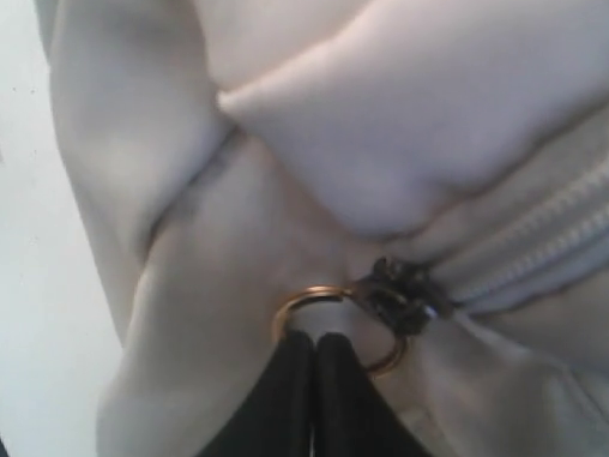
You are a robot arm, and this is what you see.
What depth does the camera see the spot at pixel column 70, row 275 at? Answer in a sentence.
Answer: The distance from the camera to the spot at pixel column 70, row 275 comes out to 25.5 centimetres.
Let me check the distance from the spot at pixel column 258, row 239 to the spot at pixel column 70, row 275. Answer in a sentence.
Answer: The distance separating the spot at pixel column 258, row 239 and the spot at pixel column 70, row 275 is roughly 14.8 centimetres.
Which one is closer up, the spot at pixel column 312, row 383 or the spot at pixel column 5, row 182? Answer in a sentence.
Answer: Of the spot at pixel column 312, row 383 and the spot at pixel column 5, row 182, the shallower in depth is the spot at pixel column 312, row 383.
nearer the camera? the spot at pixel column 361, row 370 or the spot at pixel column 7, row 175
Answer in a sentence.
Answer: Between the spot at pixel column 361, row 370 and the spot at pixel column 7, row 175, the one more in the foreground is the spot at pixel column 361, row 370.
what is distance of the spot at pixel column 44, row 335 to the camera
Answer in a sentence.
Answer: From the viewpoint of this photo, the spot at pixel column 44, row 335 is 26.0 centimetres away.
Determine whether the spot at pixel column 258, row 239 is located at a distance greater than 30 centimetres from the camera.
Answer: No.
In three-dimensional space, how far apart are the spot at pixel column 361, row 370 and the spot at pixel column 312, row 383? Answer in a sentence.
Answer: The straight-line distance between the spot at pixel column 361, row 370 and the spot at pixel column 312, row 383 is 0.9 centimetres.
